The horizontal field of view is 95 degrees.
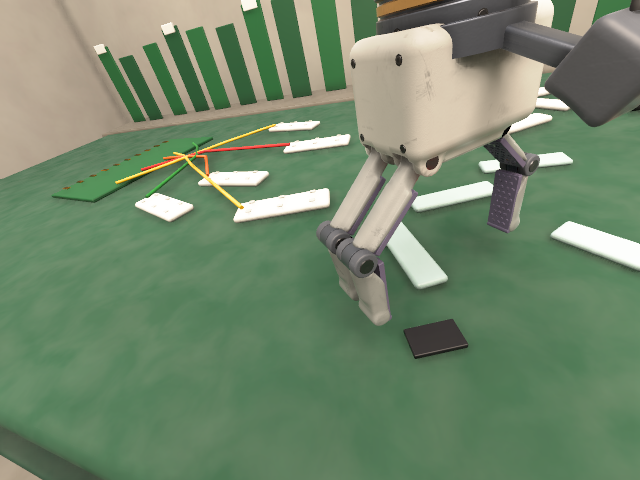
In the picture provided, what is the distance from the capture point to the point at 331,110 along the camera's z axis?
2.605ft

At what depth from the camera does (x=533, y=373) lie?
171 mm

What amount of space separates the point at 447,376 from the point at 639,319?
0.128 m

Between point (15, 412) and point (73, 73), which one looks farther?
point (73, 73)

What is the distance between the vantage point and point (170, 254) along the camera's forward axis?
360 millimetres

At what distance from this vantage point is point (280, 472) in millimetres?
157

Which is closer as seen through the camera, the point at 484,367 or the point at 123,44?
the point at 484,367

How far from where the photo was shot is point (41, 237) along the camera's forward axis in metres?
0.484

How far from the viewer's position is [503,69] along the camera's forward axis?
130mm

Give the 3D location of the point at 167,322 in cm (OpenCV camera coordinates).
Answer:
(-13.9, 7.5, 26.6)

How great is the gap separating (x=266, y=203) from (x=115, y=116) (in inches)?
81.99

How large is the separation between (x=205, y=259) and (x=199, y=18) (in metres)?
1.603

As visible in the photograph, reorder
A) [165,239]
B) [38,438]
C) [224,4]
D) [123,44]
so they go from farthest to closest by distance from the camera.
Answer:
1. [123,44]
2. [224,4]
3. [165,239]
4. [38,438]

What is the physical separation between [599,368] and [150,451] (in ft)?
0.884

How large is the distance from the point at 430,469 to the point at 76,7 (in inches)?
94.89

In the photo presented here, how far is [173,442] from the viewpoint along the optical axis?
0.181 meters

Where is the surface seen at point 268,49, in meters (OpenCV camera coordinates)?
(-0.176, -0.651, 0.999)

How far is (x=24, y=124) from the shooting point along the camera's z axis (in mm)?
1477

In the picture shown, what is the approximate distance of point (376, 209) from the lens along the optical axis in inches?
5.90

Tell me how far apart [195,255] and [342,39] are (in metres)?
1.319

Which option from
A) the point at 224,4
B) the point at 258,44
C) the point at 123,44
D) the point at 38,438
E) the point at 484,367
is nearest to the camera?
the point at 484,367

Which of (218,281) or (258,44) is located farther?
(258,44)

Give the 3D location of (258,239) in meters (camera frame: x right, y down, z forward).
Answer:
(-0.073, -0.001, 0.347)
